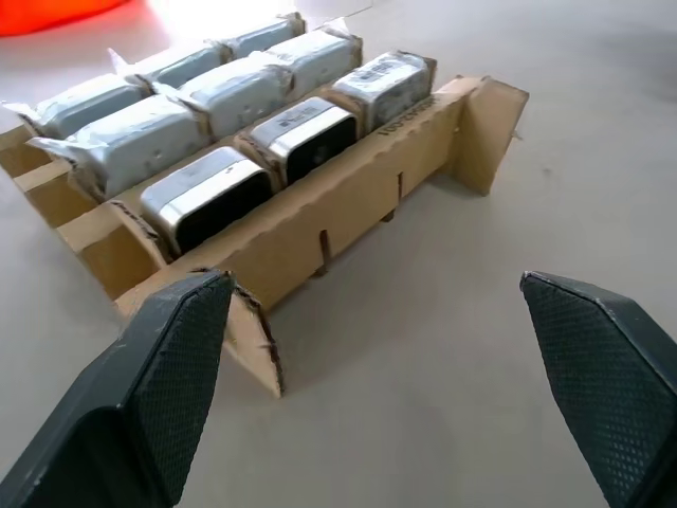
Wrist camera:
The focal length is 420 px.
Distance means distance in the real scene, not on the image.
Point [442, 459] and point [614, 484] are 55 mm apart.
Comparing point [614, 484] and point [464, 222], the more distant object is point [464, 222].
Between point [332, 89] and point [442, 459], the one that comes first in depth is point [442, 459].
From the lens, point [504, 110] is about 175 mm away.
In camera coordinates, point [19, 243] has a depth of 194 mm.
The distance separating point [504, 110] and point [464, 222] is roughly 50 mm.
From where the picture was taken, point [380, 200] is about 172 mm away.
